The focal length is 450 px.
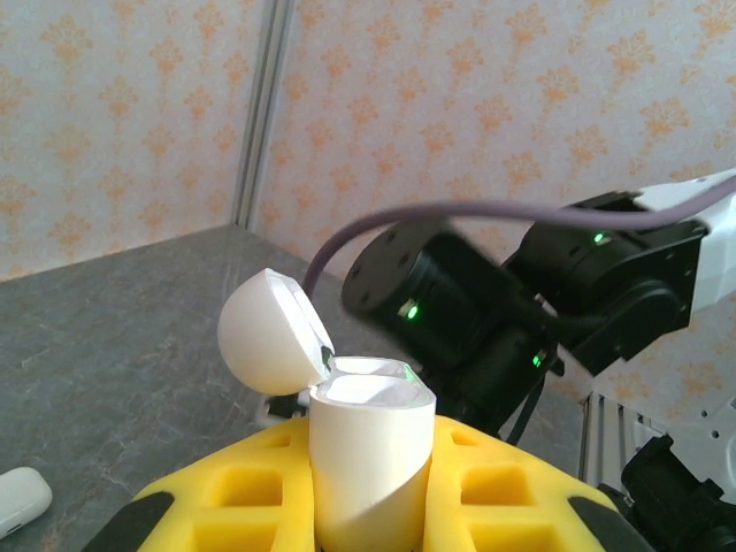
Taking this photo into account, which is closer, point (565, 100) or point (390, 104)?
point (565, 100)

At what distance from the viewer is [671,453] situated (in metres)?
0.383

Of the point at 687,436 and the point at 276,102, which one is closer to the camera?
the point at 687,436

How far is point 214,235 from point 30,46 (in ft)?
1.277

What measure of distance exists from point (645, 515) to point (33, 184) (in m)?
0.760

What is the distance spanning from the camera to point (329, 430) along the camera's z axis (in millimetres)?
69

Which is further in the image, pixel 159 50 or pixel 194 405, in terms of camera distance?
pixel 159 50

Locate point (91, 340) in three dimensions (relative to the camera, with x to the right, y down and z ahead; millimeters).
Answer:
(-309, 73, 512)

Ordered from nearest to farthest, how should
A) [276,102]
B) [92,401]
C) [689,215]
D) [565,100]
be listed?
[689,215] < [92,401] < [565,100] < [276,102]

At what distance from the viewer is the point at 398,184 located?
779mm

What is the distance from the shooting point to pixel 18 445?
381 mm

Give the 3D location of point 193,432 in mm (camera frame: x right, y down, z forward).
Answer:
(-166, 153, 442)

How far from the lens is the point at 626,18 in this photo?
574 mm

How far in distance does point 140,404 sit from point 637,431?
2.177ft

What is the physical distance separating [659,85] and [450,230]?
55.4 cm

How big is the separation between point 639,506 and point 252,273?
0.589 metres

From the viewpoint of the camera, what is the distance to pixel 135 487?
0.378m

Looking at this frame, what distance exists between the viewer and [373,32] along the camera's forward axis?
0.723m

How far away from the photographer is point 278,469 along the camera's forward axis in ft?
0.228

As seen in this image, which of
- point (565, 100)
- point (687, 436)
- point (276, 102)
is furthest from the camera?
point (276, 102)

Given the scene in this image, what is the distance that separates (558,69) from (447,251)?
548mm

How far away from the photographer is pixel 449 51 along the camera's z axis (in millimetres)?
680

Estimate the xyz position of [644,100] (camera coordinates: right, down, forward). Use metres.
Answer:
(0.371, -0.232, 0.589)
